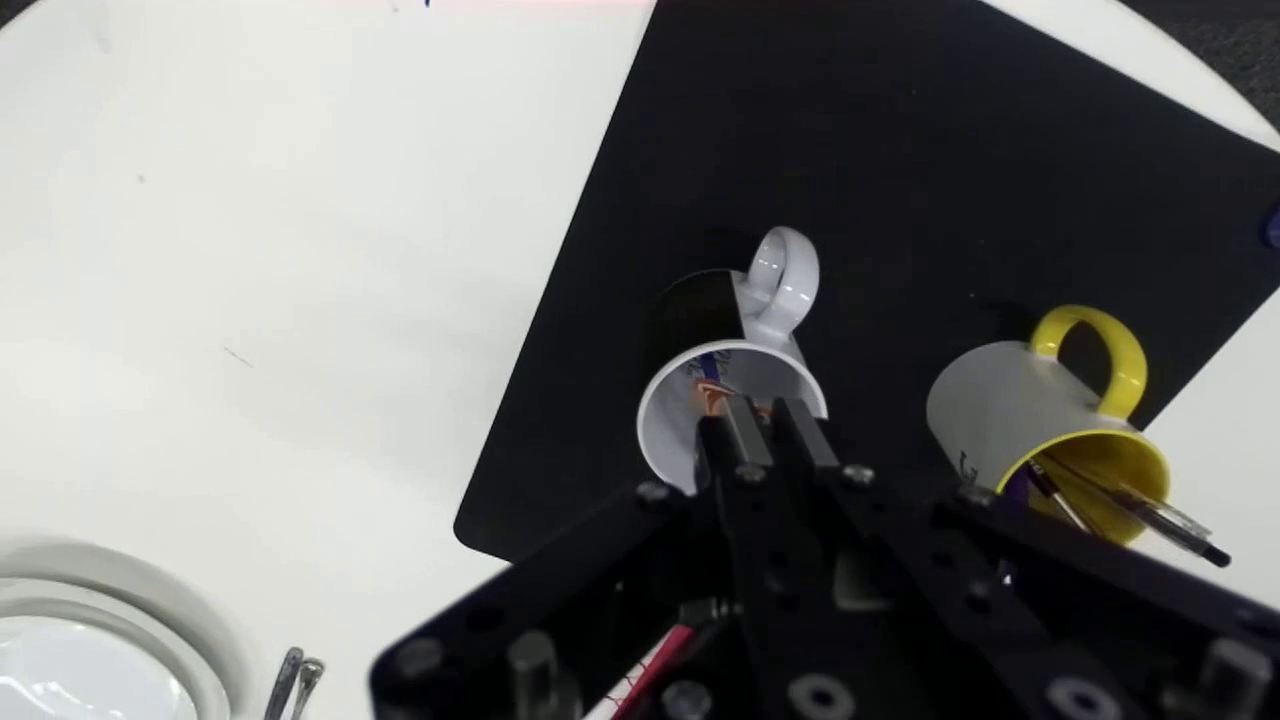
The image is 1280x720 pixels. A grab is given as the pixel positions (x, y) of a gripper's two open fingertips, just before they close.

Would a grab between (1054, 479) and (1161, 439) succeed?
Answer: Yes

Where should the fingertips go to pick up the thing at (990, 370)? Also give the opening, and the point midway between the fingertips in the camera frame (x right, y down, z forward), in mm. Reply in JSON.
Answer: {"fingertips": [[1025, 497], [1164, 423]], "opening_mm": 71, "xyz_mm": [222, 49, 356]}

